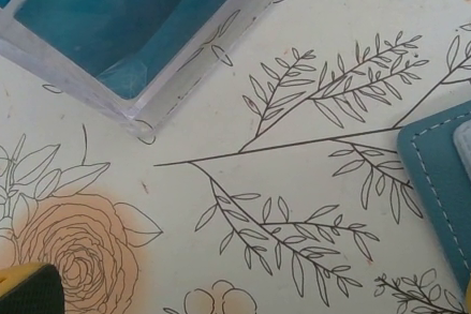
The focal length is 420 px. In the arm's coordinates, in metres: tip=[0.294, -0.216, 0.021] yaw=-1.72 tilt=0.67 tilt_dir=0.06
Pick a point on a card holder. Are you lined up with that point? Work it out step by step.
Card holder: pixel (437, 190)
Spot straight below the gripper: (272, 273)
Error right in the image ≈ 0.041 m
Error up in the image ≈ 0.019 m
Image right, in the arm's axes = (cos(yaw), sin(yaw)) = (cos(-1.72), sin(-1.72)) = (-0.149, -0.989)
Image up, in the arm's axes = (-sin(yaw), cos(yaw)) = (0.989, -0.149)
Move = error right × image right + error up × image up = 0.041 × (-0.149, -0.989) + 0.019 × (0.989, -0.149) = (0.013, -0.043) m
New position = tip + move = (0.294, -0.216) + (0.013, -0.043) = (0.307, -0.259) m
Distance to move = √(0.013² + (-0.043)²) = 0.045 m
Lined up (within 0.02 m)? 0.045 ≥ 0.02, so no
